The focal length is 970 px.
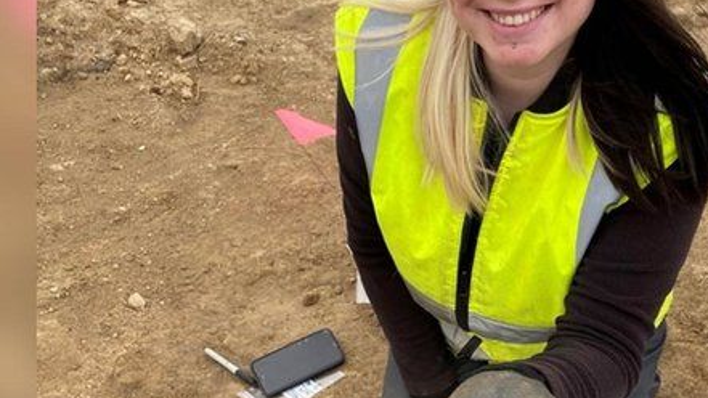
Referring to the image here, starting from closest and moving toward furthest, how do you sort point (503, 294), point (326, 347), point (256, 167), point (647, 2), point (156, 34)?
1. point (647, 2)
2. point (503, 294)
3. point (326, 347)
4. point (256, 167)
5. point (156, 34)

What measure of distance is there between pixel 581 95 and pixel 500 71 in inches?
7.3

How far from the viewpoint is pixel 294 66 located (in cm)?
408

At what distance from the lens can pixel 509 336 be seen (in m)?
2.13

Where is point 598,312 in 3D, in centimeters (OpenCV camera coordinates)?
(48, 22, 188)

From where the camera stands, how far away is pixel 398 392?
2423mm

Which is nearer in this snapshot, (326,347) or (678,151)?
(678,151)

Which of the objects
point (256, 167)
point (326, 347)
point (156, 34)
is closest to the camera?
point (326, 347)

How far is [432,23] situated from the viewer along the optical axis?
1.97 metres

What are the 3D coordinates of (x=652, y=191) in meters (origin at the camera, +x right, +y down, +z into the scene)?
(0.58, -0.01, 1.82)

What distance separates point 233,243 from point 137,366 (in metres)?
0.57

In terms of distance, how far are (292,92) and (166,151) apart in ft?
1.83

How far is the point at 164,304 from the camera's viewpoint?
3.11m

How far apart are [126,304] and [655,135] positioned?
188 centimetres

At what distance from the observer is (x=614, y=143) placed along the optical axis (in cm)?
178

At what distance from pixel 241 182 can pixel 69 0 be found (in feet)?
4.66

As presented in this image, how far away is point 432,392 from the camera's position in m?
2.31

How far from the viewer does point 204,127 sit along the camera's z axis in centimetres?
384

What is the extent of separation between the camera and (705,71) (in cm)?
177

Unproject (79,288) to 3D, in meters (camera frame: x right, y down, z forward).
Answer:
(-0.84, 0.27, 3.18)

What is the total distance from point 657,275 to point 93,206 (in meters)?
2.20

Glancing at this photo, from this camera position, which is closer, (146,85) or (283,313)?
(283,313)

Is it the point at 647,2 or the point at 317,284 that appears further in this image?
the point at 317,284
